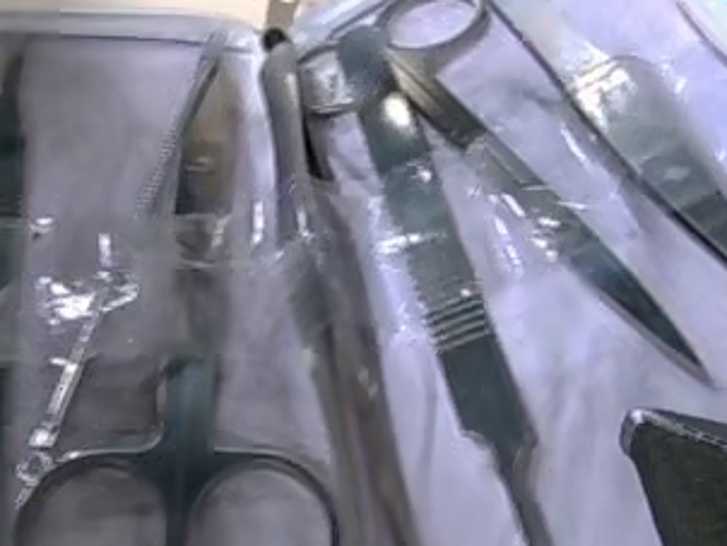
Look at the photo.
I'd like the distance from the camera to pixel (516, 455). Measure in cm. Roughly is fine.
That's 13 cm.
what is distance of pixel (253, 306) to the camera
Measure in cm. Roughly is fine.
Maybe 15 cm.
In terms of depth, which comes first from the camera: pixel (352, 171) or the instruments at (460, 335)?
The instruments at (460, 335) is in front.
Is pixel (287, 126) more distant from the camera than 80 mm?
Yes.
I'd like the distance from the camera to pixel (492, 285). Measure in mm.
147 mm, roughly.
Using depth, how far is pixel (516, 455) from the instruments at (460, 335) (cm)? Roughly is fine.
2 cm or so.
